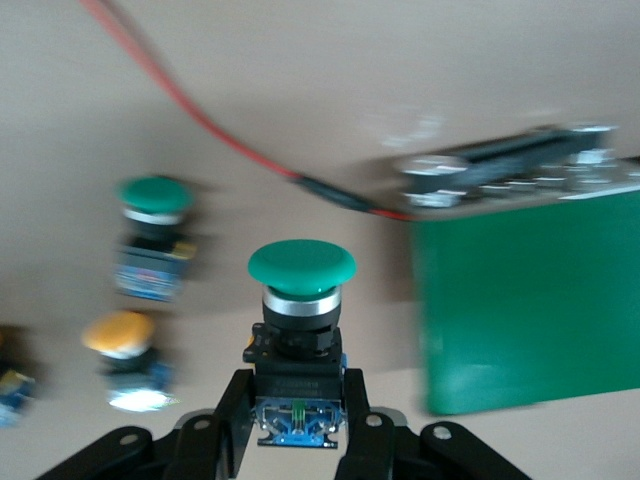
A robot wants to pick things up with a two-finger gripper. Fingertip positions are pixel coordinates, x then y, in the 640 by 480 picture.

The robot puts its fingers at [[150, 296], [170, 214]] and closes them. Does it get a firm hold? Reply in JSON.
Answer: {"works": false, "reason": "finger_hits_object"}

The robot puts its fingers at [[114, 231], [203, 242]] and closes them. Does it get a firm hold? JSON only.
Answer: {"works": true}

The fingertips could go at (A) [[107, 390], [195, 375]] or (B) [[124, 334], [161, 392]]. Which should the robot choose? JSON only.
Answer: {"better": "A", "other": "finger_hits_object"}

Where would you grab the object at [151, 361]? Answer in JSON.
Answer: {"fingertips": [[97, 372], [189, 363]]}

